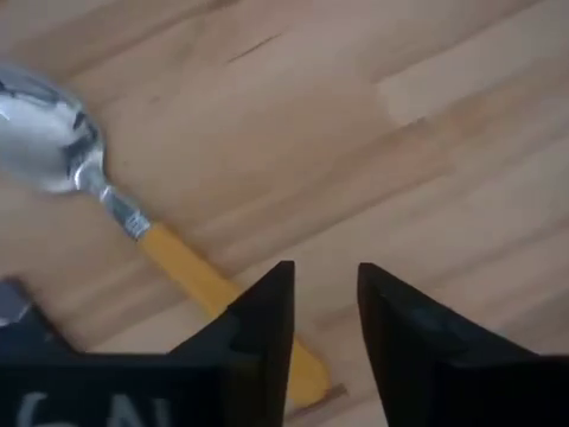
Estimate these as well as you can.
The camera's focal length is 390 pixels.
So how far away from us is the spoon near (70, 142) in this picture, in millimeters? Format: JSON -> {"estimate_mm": 162}
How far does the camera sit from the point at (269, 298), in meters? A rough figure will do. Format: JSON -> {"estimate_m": 0.08}
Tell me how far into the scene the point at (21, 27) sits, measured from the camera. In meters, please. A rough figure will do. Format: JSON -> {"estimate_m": 0.18}
